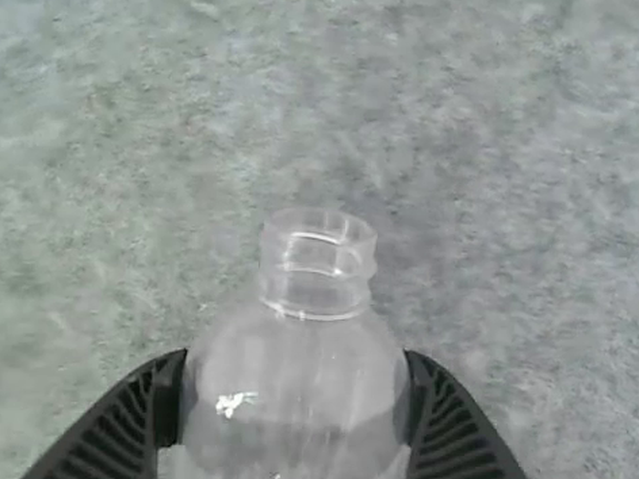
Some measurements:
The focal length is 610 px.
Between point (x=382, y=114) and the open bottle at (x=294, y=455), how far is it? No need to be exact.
Roughly 15 centimetres.
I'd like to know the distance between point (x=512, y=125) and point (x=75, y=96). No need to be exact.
I'd say 17 centimetres.
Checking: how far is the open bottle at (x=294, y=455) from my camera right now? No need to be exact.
12 centimetres or so.
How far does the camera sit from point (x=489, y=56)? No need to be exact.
Depth: 25 centimetres.
